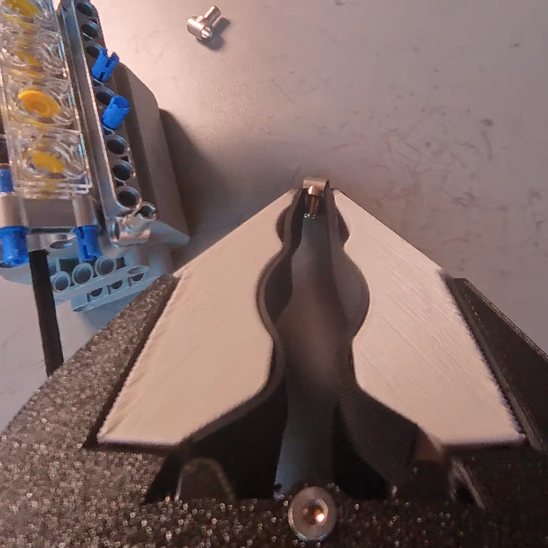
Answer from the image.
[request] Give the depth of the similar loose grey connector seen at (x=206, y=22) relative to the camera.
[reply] Estimated at 6.9 in.
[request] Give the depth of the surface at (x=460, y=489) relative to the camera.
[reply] Estimated at 2.4 in.
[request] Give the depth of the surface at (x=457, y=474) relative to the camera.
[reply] Estimated at 2.4 in.
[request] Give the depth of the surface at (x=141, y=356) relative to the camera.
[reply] Estimated at 3.2 in.
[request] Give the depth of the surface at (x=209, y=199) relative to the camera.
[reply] Estimated at 6.6 in.
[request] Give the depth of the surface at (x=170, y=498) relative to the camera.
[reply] Estimated at 2.6 in.
